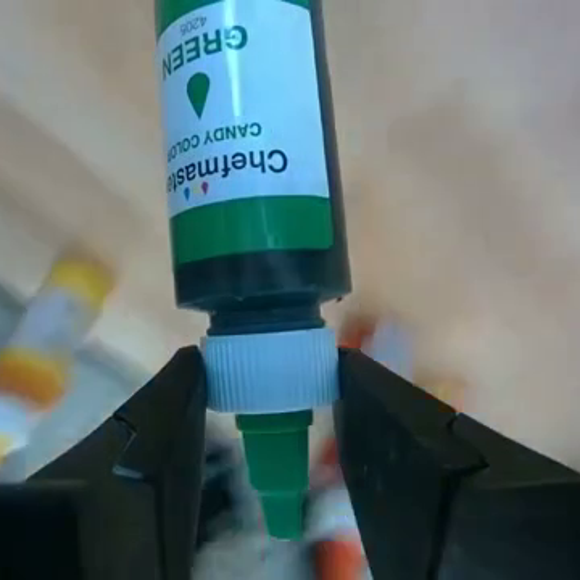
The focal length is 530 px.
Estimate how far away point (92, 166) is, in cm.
22.3
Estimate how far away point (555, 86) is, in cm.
14.9
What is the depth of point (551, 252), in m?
0.194
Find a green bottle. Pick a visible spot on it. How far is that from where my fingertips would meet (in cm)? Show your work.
Where the fingertips would meet: at (279, 378), depth ≈ 10.9 cm
Green bottle: at (247, 153), depth ≈ 9.1 cm
Forward = object depth - fingertip depth = 9.1 - 10.9 = -1.8 cm
Right of the fingertips ≈ -0.7 cm
Down from the fingertips ≈ -4.2 cm
Straight-line distance = sqrt(forward^2 + right^2 + down^2) = sqrt((-1.8)^2 + (-0.7)^2 + (-4.2)^2) = 4.6 cm
